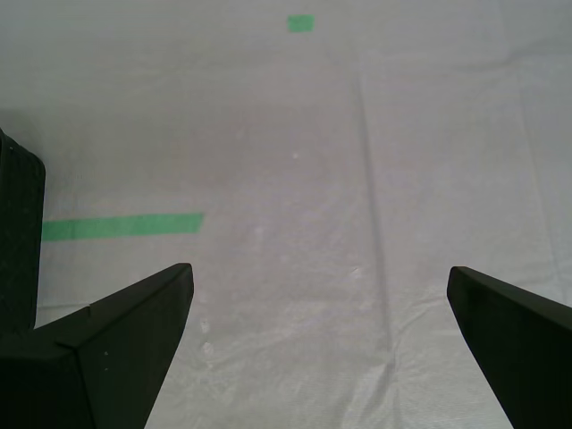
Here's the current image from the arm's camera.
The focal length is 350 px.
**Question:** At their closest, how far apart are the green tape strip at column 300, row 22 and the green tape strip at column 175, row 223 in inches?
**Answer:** Approx. 8.6 in.

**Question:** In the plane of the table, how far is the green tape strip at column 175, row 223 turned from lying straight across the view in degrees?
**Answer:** Approx. 4 degrees.

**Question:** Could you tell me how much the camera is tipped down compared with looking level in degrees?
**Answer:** Approx. 78 degrees.

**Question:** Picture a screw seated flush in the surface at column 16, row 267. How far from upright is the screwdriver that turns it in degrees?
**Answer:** Approx. 86 degrees.

